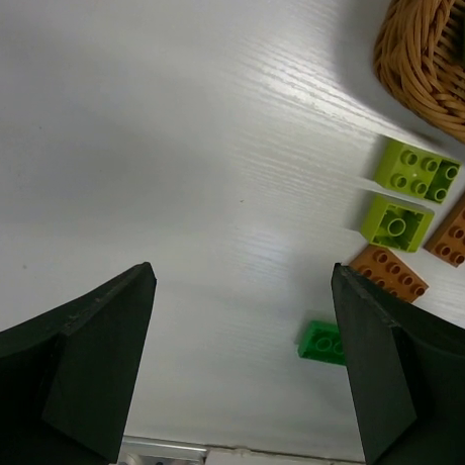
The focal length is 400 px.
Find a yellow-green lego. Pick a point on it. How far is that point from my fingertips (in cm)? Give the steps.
Where the fingertips would meet: pixel (241, 272), depth ≈ 14.9 cm
Yellow-green lego: pixel (395, 224), depth ≈ 28.0 cm
Ahead = object depth - fingertip depth = 28.0 - 14.9 = 13.1 cm
Right of the fingertips ≈ 10.3 cm
Down from the fingertips ≈ -1.7 cm
Distance = sqrt(ahead^2 + right^2 + down^2) = sqrt(13.1^2 + 10.3^2 + (-1.7)^2) = 16.8 cm
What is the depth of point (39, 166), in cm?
23.9
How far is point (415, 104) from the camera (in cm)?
20.2
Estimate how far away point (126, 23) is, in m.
0.22
